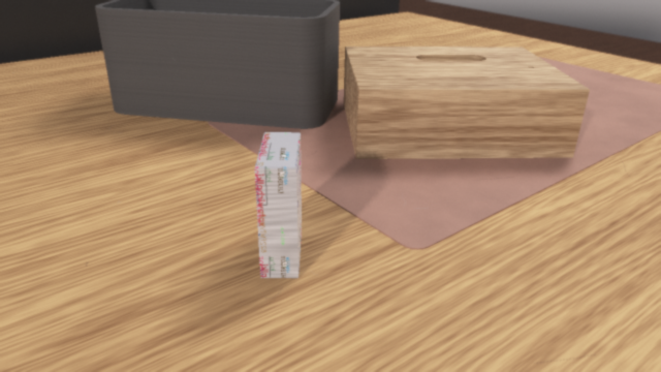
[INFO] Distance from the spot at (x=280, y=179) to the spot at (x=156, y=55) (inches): 10.9 inches
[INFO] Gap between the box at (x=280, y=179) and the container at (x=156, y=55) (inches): 6.9 inches
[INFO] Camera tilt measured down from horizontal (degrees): 27 degrees
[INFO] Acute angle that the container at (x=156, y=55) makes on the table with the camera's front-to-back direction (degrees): 80 degrees
